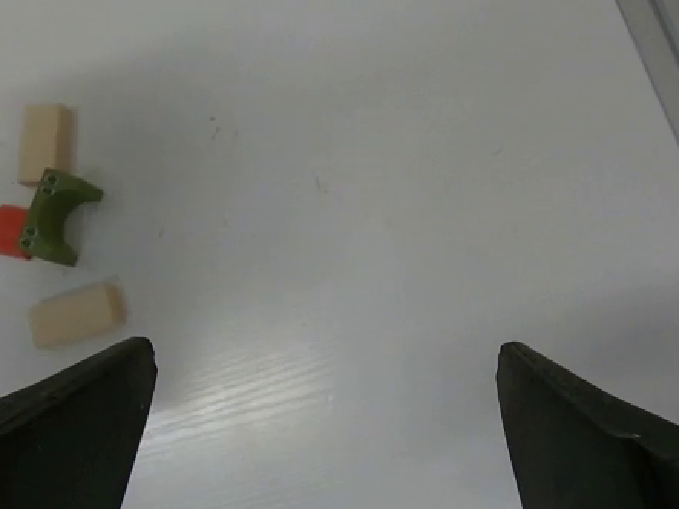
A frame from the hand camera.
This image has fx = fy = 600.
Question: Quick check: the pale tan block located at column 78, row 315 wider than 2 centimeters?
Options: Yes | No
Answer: Yes

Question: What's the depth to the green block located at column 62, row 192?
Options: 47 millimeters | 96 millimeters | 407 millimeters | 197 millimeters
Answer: 407 millimeters

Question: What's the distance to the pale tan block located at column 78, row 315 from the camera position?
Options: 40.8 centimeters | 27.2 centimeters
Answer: 40.8 centimeters

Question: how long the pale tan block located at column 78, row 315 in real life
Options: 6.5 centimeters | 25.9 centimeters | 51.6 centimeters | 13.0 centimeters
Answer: 6.5 centimeters

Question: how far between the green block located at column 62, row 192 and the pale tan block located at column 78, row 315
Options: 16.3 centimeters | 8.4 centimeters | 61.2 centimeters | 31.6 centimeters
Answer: 8.4 centimeters

